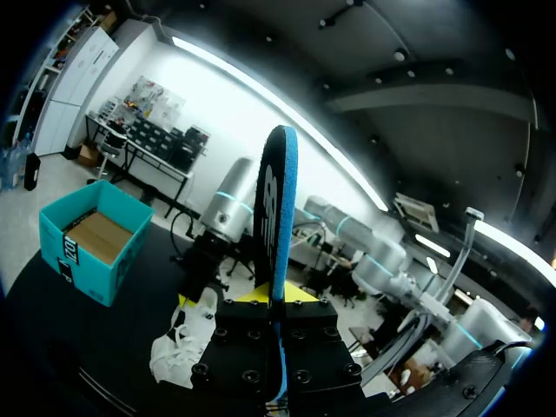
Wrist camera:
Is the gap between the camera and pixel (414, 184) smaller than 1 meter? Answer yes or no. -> no
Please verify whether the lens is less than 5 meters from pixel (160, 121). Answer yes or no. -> yes
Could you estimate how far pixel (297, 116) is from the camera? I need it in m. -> That's 2.67 meters.
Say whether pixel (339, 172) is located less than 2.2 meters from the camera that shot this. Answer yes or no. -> no
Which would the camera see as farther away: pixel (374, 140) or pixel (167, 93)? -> I'd go with pixel (374, 140).
